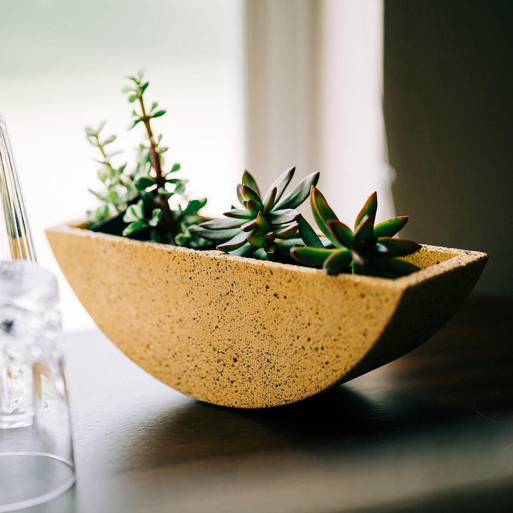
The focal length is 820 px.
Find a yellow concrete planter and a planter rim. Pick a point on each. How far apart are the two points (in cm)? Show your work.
Yellow concrete planter: pixel (255, 313), depth: about 45.5 cm
Planter rim: pixel (257, 262), depth: about 44.6 cm
Offset in the image plane: about 2.9 cm
Depth offset = 45.5 - 44.6 = 0.9 cm
Total distance = sqrt(offset in the image plane^2 + depth offset^2) = sqrt(2.9^2 + 0.9^2) = 3.0 cm
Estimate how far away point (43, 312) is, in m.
0.42
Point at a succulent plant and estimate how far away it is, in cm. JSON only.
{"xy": [144, 185], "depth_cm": 55.1}
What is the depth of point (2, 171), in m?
0.46
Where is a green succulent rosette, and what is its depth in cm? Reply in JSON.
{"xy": [357, 243], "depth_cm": 43.0}
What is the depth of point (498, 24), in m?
0.75
